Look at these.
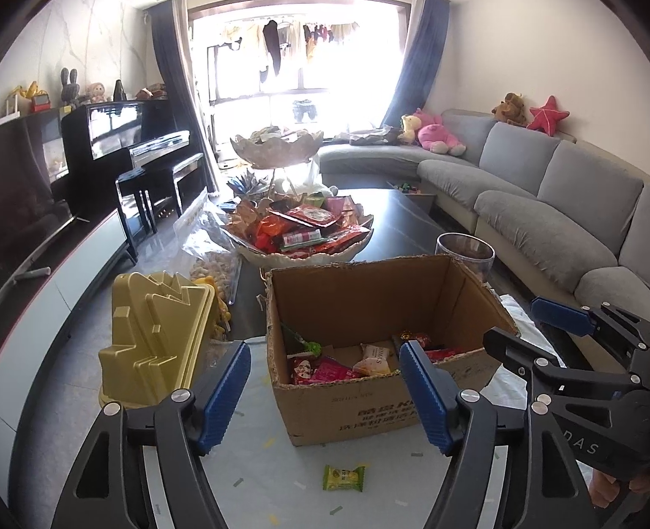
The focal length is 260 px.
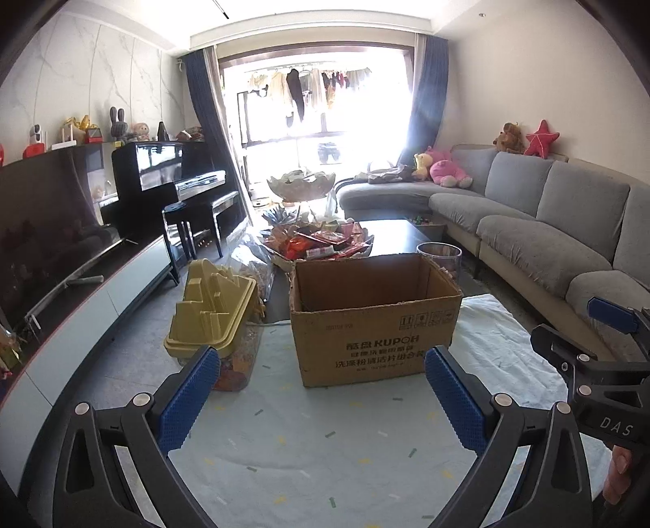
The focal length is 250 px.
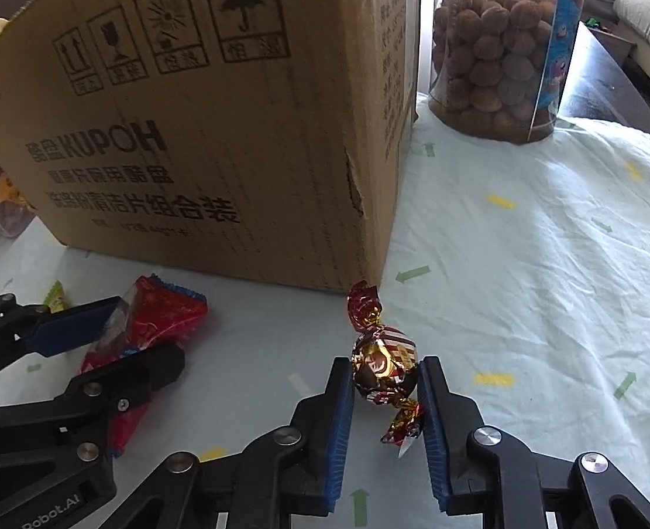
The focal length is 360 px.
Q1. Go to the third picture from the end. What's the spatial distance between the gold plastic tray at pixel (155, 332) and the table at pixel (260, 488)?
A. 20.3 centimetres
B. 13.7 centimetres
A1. A.

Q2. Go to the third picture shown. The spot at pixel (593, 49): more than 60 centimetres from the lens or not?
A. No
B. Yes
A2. A.

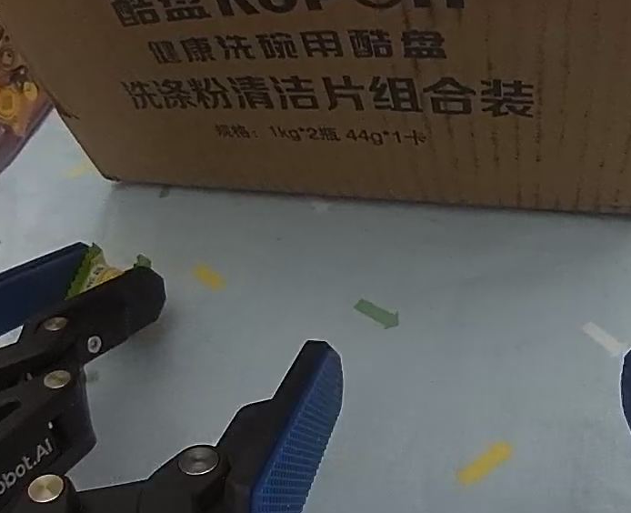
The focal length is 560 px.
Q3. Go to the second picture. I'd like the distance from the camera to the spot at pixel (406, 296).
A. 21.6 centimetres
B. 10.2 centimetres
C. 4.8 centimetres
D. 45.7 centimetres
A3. D.

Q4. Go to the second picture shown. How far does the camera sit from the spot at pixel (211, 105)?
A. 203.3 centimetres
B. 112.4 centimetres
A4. A.

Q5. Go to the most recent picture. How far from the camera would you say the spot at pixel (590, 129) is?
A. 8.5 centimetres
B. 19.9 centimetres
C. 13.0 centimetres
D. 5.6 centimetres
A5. C.

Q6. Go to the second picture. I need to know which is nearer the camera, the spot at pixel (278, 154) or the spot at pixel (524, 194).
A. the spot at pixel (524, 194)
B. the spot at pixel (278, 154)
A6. A.

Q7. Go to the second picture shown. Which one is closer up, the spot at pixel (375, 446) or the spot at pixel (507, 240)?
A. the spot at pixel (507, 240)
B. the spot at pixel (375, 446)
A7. B.

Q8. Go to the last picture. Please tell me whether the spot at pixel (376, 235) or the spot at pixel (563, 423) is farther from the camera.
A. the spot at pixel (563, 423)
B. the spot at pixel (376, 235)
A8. B.

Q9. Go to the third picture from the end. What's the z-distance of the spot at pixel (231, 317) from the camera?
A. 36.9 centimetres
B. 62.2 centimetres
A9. A.

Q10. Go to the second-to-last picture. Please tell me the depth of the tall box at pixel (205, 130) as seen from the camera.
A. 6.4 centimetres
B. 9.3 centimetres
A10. B.

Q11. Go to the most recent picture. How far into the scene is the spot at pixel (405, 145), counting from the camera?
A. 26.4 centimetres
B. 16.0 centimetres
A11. B.

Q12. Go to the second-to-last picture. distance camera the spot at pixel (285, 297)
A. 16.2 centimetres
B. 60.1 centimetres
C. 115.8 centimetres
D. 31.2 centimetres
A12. A.

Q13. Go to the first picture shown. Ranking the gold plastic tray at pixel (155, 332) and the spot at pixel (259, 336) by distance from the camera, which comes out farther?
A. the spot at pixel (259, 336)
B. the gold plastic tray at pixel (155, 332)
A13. A.

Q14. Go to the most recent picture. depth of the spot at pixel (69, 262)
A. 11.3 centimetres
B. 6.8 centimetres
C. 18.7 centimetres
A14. C.

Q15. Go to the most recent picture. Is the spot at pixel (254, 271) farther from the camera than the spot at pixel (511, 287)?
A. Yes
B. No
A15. A.

